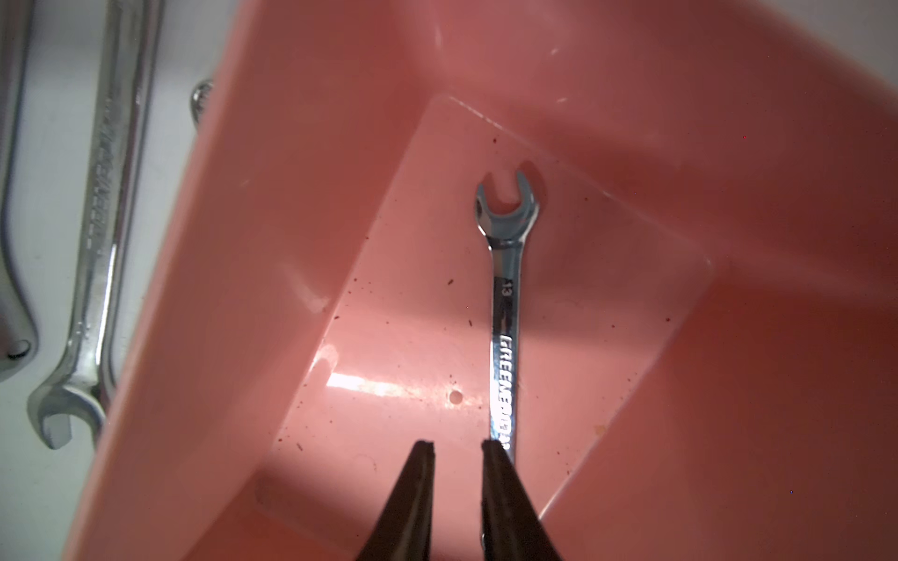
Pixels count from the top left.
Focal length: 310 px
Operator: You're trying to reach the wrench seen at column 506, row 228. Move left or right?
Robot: It's right for the wrench seen at column 506, row 228.
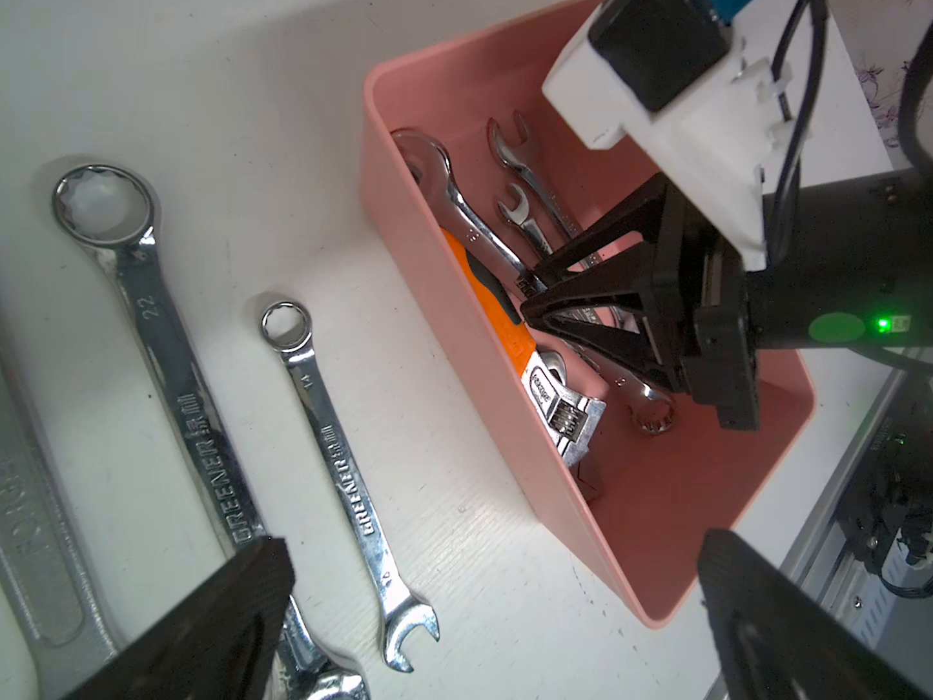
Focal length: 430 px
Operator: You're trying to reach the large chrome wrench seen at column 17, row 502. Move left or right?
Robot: It's left for the large chrome wrench seen at column 17, row 502.
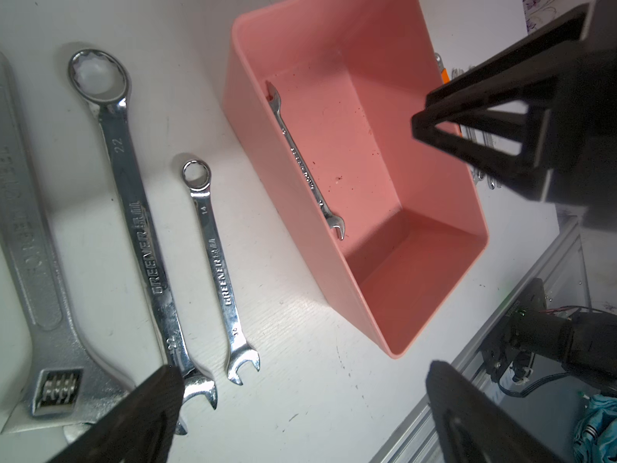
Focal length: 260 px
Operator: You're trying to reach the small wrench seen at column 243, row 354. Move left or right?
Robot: It's left for the small wrench seen at column 243, row 354.
